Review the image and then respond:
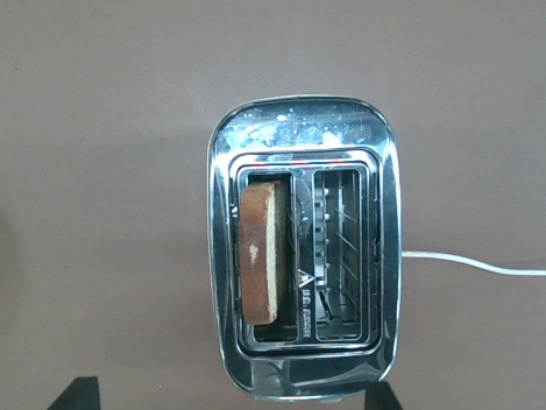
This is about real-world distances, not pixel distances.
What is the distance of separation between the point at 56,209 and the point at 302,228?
13.12 inches

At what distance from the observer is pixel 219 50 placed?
0.525m

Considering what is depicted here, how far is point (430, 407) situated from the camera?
55.9cm

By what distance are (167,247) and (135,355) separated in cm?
14.4

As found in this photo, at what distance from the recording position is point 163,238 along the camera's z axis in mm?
540

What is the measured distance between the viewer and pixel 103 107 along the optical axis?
1.730 ft

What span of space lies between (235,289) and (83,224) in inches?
10.60

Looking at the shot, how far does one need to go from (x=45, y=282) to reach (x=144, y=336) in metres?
0.138

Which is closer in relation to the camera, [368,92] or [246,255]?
[246,255]

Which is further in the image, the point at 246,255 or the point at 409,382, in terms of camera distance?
the point at 409,382

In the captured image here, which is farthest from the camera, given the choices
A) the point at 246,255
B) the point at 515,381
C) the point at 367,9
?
the point at 515,381

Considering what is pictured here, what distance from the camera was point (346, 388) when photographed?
370 millimetres

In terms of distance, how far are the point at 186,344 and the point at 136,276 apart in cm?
10.4

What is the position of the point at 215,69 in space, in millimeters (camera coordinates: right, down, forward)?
(-66, -156, 526)

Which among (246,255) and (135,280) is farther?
(135,280)

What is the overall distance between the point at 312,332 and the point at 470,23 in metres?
0.400

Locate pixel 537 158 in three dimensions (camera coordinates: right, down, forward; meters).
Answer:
(0.313, -0.054, 0.537)

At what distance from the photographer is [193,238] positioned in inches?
21.27

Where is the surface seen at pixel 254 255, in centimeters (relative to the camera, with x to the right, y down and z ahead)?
(-1.3, 3.5, 30.8)

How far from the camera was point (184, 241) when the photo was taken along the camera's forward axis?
0.540 meters

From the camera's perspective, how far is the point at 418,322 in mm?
551

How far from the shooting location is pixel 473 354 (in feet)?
1.820

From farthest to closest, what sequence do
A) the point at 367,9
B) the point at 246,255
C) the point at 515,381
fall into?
1. the point at 515,381
2. the point at 367,9
3. the point at 246,255
